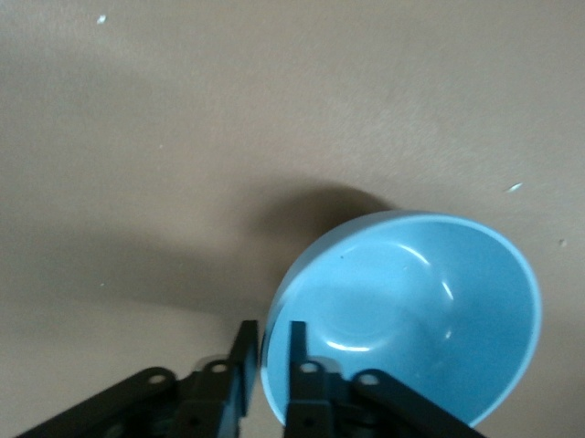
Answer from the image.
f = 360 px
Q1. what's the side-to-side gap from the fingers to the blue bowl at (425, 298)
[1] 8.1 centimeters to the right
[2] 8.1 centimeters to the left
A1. [1] 8.1 centimeters to the right

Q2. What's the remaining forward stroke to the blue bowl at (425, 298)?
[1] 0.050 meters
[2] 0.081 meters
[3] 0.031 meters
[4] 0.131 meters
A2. [3] 0.031 meters

